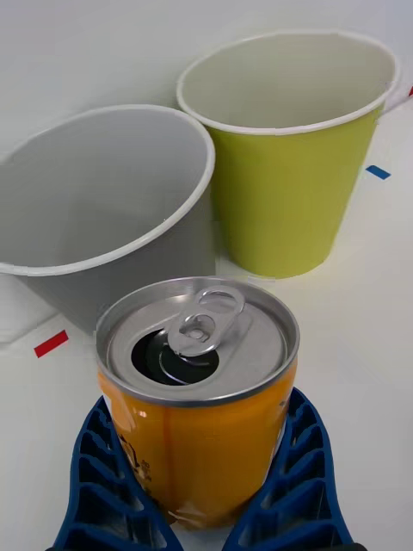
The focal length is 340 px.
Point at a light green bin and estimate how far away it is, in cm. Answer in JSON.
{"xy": [290, 134], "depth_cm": 26.7}
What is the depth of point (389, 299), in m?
0.418
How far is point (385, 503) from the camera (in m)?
0.294
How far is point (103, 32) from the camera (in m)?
0.310
